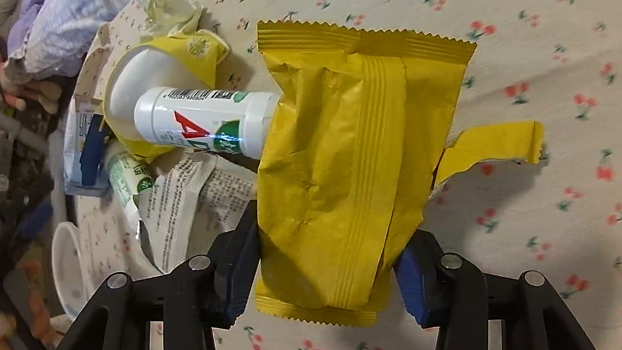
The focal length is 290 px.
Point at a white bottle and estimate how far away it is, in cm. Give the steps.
Position in the image: (200, 126)
Opposite edges: (207, 89), (207, 151)
Apparent size = 151 − 89 = 62 px
Actual size ≈ 3.4 cm
Depth = focal length × actual size / apparent size = 290 × 3.4 / 62 = 15.9 cm
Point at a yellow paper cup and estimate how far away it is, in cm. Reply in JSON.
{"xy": [172, 64], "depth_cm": 16.6}
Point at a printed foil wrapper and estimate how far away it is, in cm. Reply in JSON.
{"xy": [191, 202], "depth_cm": 15.1}
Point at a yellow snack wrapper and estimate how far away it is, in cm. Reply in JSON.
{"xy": [352, 169], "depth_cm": 8.2}
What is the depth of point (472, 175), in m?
0.135
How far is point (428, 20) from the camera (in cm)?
16.3
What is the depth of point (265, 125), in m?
0.144
